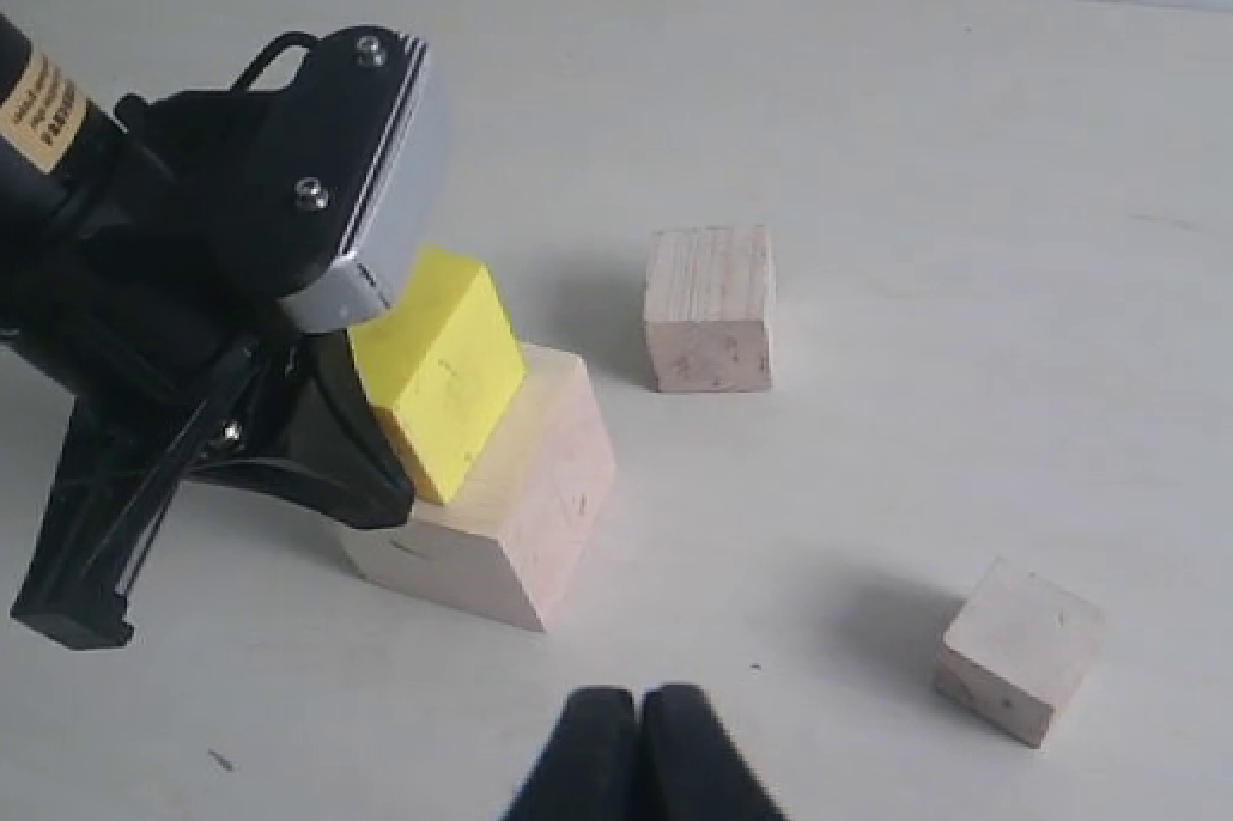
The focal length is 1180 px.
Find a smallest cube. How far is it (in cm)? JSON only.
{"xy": [1023, 642], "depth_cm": 38.2}
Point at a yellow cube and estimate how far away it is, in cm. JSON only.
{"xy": [439, 362], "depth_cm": 36.7}
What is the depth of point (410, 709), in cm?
45.0
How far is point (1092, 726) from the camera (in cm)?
40.4
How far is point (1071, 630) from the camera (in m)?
0.381
